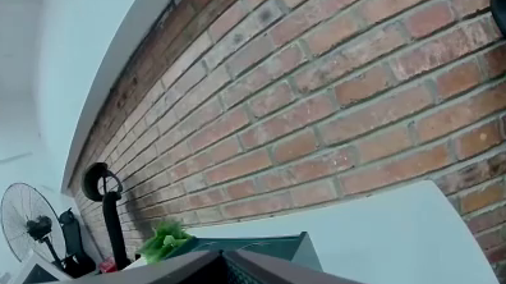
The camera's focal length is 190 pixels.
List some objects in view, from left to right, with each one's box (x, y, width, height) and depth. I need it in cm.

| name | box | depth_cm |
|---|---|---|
| black office chair | [59, 209, 37, 69] | 171.3 |
| green leafy vegetable | [139, 220, 53, 44] | 44.1 |

